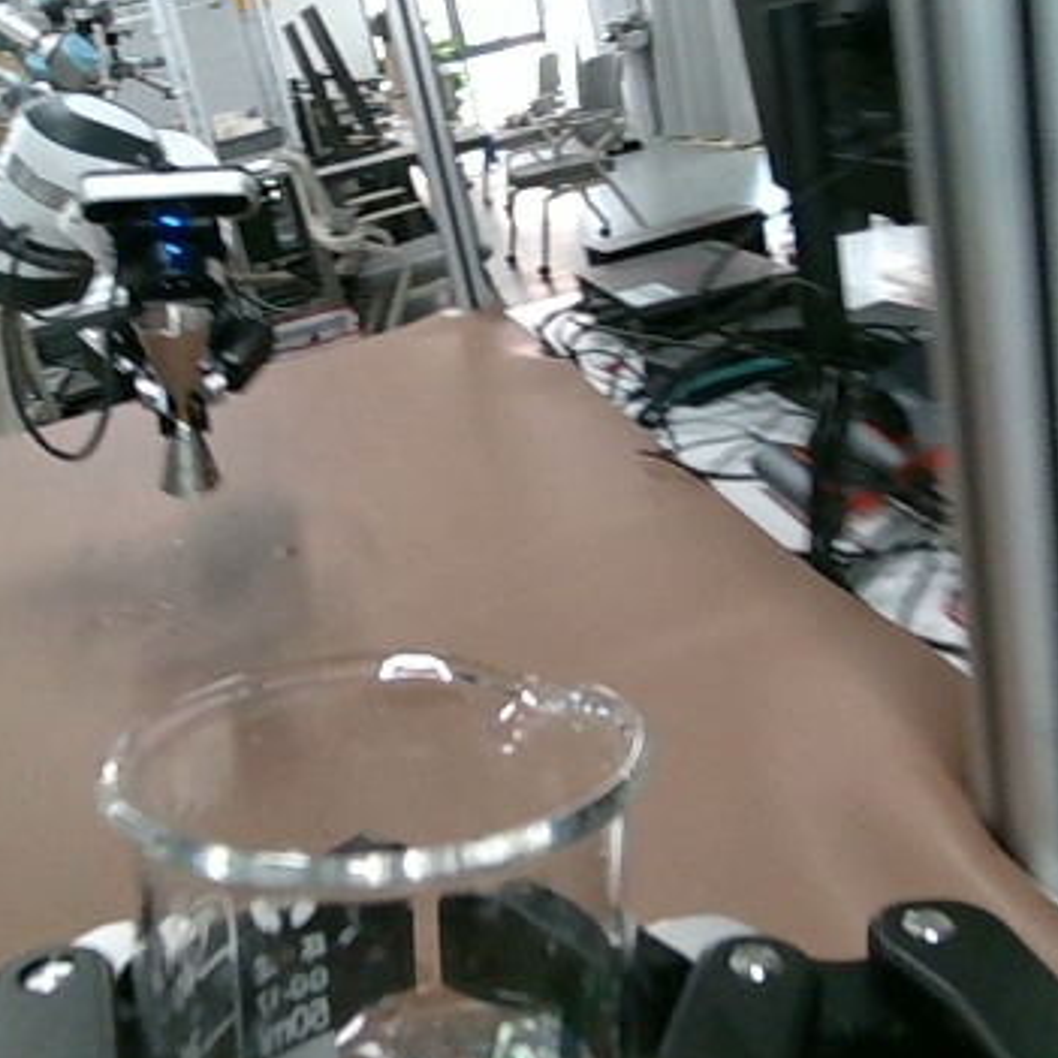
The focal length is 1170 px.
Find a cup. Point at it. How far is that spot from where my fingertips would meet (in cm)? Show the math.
Where the fingertips would meet: at (433, 848), depth ≈ 16.4 cm
Cup: at (387, 947), depth ≈ 10.5 cm
Forward = object depth − fingertip depth = 10.5 − 16.4 = -5.9 cm
Right of the fingertips ≈ 0.0 cm
Down from the fingertips ≈ -1.2 cm
Total distance = √(forward² + right² + down²) = √((-5.9)² + 0.0² + (-1.2)²) = 6.0 cm
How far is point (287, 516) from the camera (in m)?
1.001
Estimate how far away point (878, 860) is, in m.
0.482
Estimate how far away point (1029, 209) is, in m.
0.360
